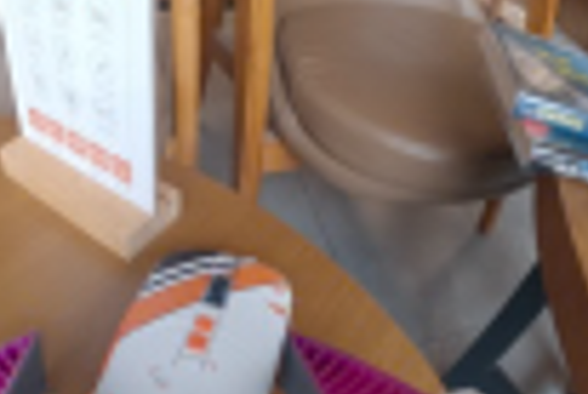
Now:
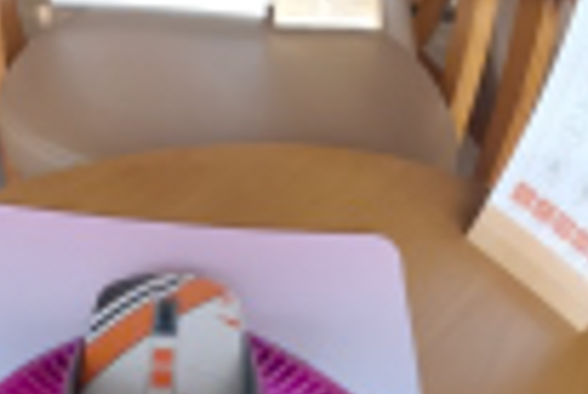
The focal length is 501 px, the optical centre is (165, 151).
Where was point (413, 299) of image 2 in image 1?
out of view
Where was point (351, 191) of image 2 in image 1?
out of view
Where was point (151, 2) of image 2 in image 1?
out of view
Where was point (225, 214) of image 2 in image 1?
out of view
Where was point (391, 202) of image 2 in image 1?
out of view
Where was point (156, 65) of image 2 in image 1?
out of view
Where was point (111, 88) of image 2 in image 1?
out of view
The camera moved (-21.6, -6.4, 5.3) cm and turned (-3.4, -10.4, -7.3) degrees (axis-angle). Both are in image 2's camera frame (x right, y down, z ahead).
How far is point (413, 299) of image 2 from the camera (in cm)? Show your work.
Match in image 1: out of view, so can't triangulate
Depth ≈ 22.3 cm
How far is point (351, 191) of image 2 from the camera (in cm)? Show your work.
Match in image 1: out of view, so can't triangulate
Depth ≈ 28.0 cm
